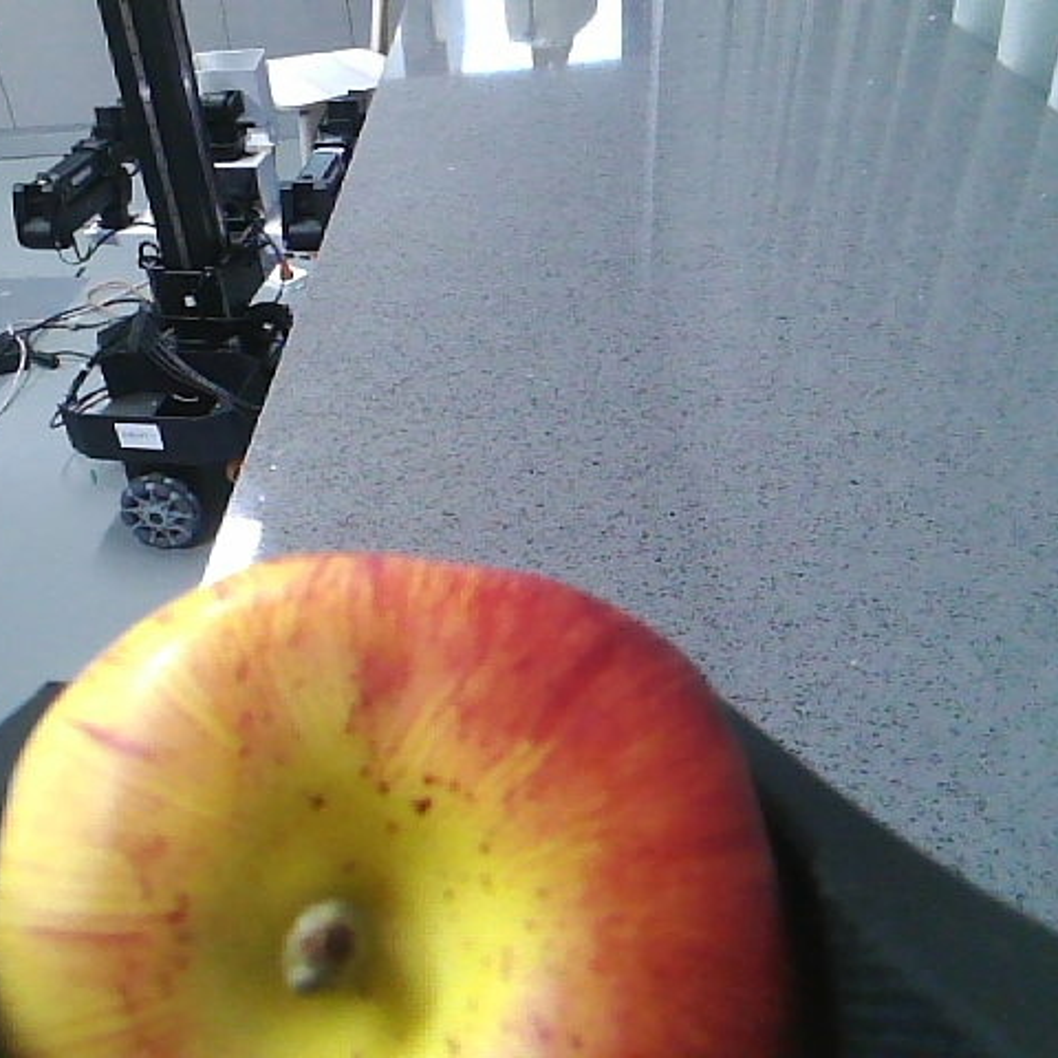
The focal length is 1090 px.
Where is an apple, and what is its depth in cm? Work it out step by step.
Location: (369, 805)
Edge pixels: (7, 805), (757, 805)
Apparent size = 757 − 7 = 750 px
Actual size ≈ 5.8 cm
Distance = focal length × actual size ÷ apparent size = 1090 × 5.8 ÷ 750 = 8.4 cm
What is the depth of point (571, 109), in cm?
115.6
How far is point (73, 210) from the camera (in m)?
2.07
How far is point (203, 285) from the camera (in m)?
2.03
